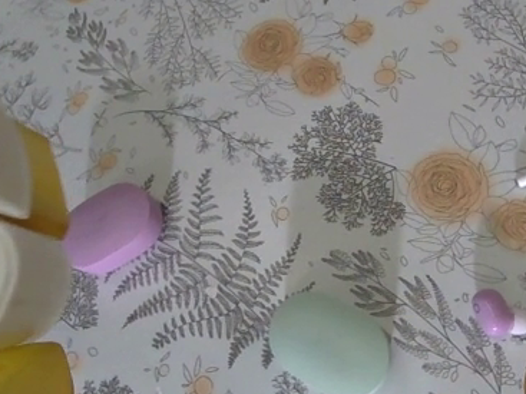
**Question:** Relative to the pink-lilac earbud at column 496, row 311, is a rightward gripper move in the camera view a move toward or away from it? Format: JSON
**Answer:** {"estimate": "toward"}

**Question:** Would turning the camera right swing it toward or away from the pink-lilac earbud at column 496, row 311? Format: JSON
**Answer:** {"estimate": "toward"}

